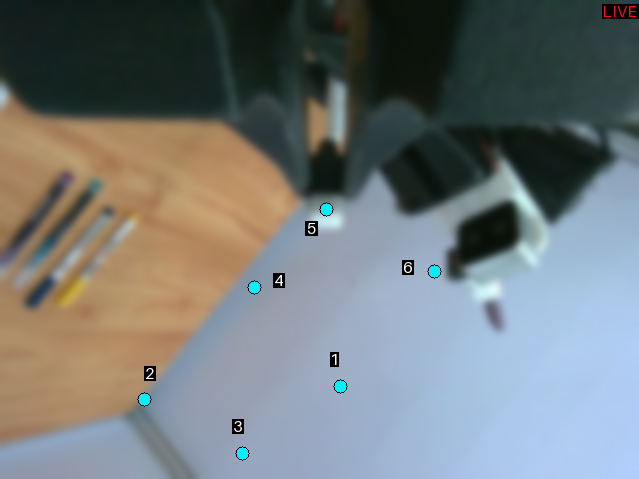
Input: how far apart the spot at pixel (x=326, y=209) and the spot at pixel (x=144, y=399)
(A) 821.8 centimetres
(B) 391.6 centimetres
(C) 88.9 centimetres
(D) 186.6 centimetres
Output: C
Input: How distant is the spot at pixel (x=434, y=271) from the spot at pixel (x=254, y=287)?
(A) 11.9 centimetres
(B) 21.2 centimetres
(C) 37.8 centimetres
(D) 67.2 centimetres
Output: C
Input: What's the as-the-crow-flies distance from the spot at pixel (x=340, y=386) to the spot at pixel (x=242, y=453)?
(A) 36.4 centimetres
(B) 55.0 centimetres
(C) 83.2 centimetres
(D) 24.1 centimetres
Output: D
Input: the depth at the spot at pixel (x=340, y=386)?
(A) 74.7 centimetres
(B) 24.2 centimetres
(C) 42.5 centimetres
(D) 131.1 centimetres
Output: A
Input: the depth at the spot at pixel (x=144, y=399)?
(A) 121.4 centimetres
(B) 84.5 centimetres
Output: B
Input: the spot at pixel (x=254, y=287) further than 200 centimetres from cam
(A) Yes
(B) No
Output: B
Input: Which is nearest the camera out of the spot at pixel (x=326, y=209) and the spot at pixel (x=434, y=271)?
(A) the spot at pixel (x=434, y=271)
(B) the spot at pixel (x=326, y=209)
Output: B
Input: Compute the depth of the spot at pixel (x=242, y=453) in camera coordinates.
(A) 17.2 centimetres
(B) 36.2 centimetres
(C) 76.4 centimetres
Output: C
